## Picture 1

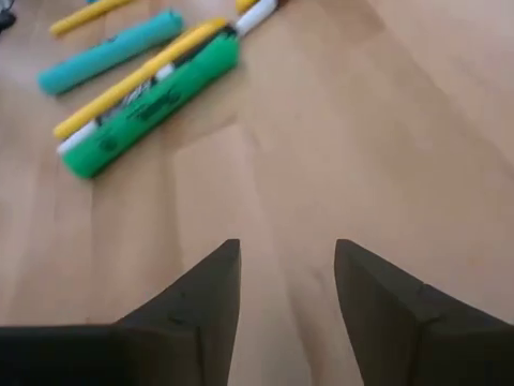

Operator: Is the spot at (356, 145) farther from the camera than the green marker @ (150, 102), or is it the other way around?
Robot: green marker @ (150, 102)
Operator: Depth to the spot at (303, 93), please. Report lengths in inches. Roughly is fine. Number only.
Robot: 7
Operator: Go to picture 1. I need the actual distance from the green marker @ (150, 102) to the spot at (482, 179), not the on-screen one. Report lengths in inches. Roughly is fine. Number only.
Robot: 7
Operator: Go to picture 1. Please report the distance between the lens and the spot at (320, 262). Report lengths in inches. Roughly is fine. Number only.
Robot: 5
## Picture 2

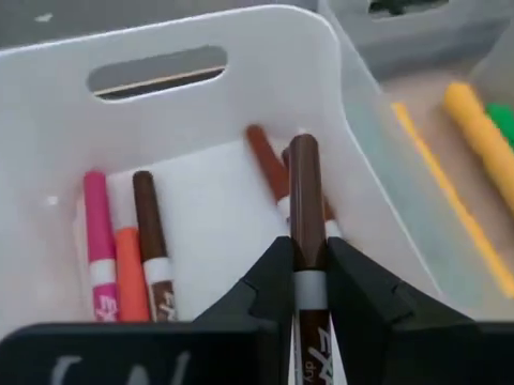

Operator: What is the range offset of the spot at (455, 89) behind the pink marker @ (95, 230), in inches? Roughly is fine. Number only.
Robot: 2
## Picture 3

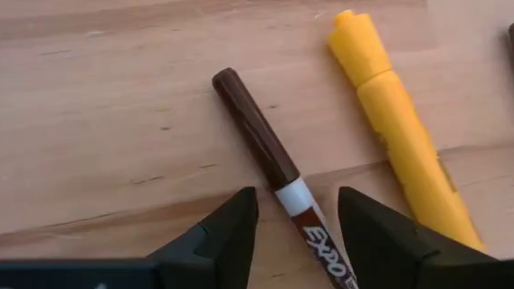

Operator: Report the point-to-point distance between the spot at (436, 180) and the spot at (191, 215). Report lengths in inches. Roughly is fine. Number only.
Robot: 4
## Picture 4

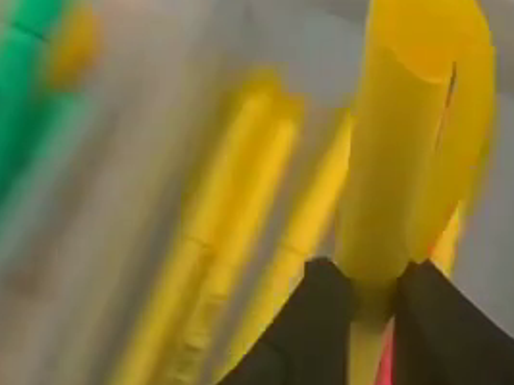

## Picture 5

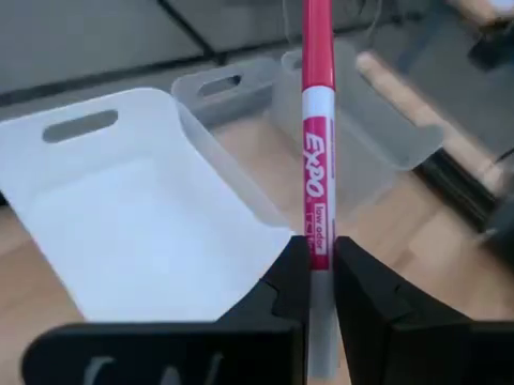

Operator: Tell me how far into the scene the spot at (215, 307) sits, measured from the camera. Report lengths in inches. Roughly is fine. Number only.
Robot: 11
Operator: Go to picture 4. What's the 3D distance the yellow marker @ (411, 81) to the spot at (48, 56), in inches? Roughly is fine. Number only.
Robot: 5
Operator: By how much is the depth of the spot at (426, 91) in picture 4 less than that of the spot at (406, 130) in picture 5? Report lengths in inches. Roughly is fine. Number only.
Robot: 13
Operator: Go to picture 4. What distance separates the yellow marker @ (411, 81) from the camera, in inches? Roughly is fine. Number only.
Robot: 3
